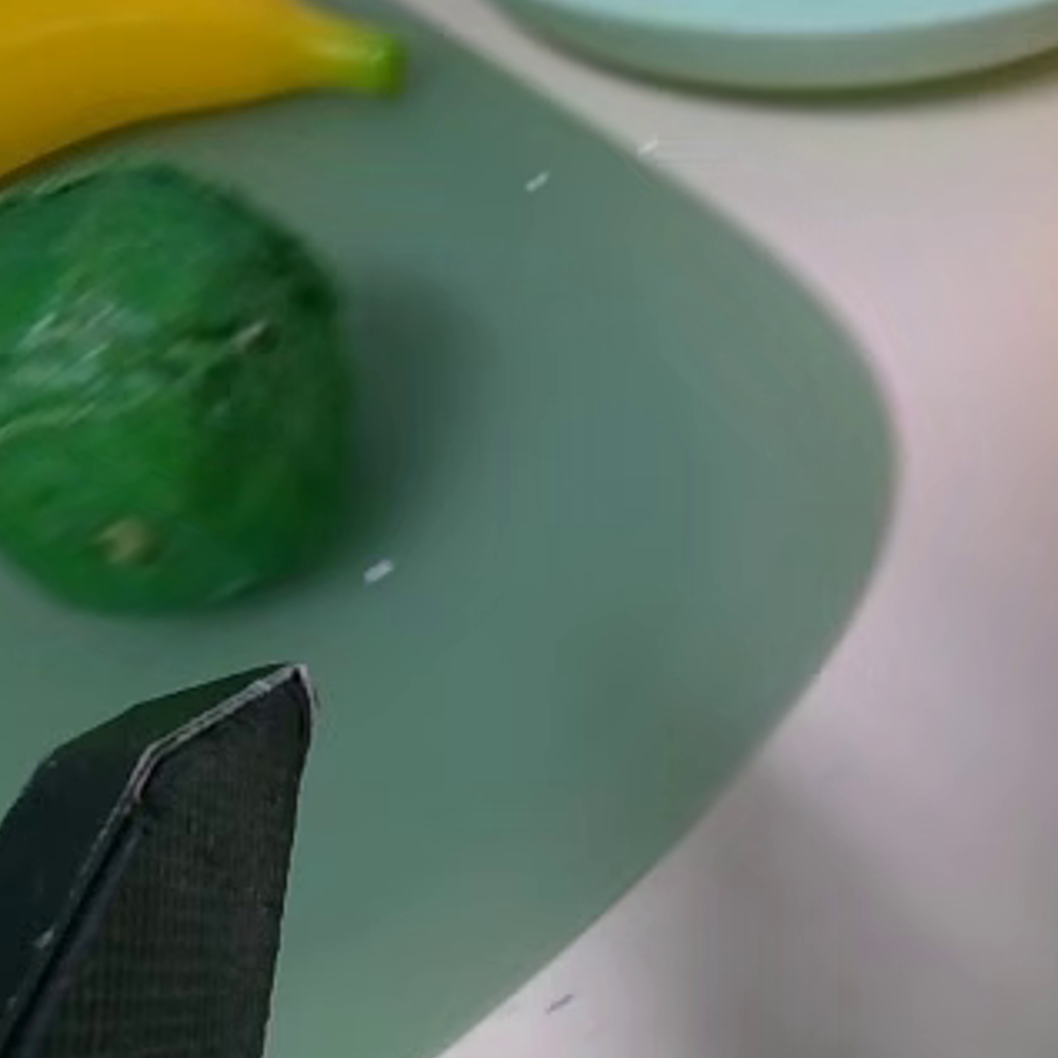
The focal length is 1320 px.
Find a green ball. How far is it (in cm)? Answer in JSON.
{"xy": [128, 385], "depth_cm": 15.7}
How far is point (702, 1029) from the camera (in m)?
0.158
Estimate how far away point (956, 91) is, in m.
0.244
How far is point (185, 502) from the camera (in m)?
0.162
